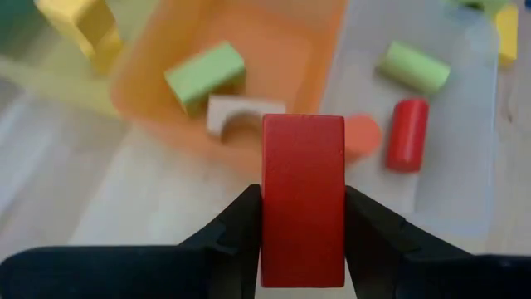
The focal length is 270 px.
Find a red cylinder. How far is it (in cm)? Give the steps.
Location: (411, 109)
Edges: (402, 172), (414, 98)
Span in the image = sqrt((414 - 402)^2 + (172 - 98)^2) = 75 px
True span ≈ 6.6 cm
Depth = focal length * true span / span in the image = 270 * 6.6 / 75 = 23.8 cm
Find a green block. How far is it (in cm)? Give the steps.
Location: (212, 71)
Edges: (176, 96), (240, 57)
Span in the image = sqrt((240 - 176)^2 + (96 - 57)^2) = 75 px
True span ≈ 6.0 cm
Depth = focal length * true span / span in the image = 270 * 6.0 / 75 = 21.6 cm
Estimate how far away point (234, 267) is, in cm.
6.0
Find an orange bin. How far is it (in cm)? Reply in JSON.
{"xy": [280, 32], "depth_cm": 27.1}
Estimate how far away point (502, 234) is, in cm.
23.8
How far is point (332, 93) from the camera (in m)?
0.258
